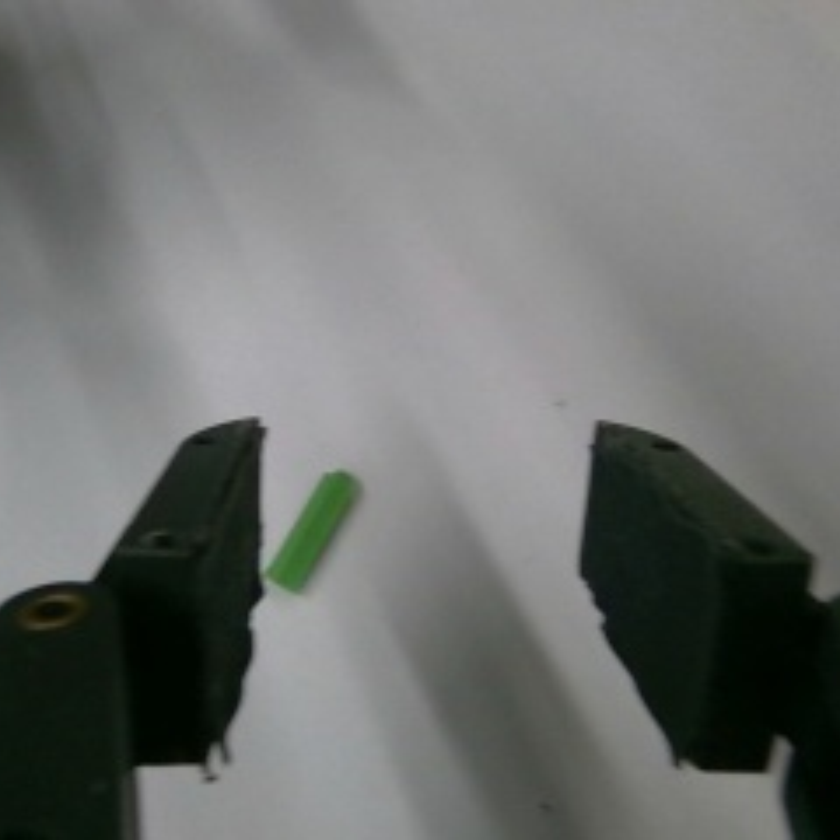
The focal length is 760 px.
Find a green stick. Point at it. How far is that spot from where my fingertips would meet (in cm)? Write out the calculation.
Where the fingertips would meet: at (408, 464), depth ≈ 11.2 cm
Green stick: at (313, 530), depth ≈ 14.8 cm
Forward = object depth - fingertip depth = 14.8 - 11.2 = 3.6 cm
Right of the fingertips ≈ -1.6 cm
Down from the fingertips ≈ 1.5 cm
Total distance = √(forward² + right² + down²) = √(3.6² + (-1.6)² + 1.5²) = 4.2 cm
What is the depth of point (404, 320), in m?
0.167
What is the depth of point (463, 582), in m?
0.143
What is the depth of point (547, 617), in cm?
13.8
